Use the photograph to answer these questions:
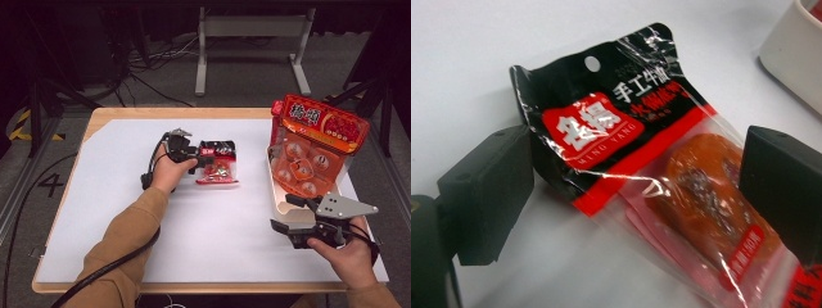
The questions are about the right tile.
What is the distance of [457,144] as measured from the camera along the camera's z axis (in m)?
0.113

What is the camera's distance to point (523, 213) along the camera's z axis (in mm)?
106

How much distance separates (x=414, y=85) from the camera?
4.75 inches

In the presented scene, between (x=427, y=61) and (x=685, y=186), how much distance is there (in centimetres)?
13.0

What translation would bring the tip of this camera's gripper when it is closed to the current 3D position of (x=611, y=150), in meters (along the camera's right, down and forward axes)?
(-0.008, 0.003, 0.011)

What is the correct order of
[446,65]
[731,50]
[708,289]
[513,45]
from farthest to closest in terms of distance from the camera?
[731,50] → [513,45] → [446,65] → [708,289]

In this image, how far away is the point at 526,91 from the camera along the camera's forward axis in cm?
11.2

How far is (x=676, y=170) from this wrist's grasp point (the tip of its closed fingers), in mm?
24

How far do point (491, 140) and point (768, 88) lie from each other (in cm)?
21.0

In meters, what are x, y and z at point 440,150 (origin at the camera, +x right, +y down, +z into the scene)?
(-0.069, -0.001, 0.109)

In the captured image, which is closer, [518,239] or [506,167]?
[506,167]

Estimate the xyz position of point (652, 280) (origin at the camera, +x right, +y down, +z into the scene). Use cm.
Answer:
(1.4, 4.9, 10.8)

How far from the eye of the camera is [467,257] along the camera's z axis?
0.072m

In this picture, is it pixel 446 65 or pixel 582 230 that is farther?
pixel 446 65

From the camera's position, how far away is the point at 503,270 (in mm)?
94

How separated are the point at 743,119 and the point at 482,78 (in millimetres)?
157

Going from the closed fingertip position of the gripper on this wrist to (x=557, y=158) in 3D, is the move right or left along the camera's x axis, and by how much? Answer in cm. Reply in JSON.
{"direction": "left", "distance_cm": 2.8}

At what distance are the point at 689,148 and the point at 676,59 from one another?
70 mm

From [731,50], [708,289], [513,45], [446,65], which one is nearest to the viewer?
[708,289]

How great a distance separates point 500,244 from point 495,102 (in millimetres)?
75

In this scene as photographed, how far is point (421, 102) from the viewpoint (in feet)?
0.386

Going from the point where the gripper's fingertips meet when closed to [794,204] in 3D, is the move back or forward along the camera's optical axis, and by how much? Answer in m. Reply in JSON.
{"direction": "back", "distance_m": 0.041}

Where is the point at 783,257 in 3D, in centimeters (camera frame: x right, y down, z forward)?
(6.8, 4.2, 11.3)

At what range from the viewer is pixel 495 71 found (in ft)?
0.455

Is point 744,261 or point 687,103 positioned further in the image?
point 687,103

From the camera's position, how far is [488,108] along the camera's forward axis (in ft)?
0.415

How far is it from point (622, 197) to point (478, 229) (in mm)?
53
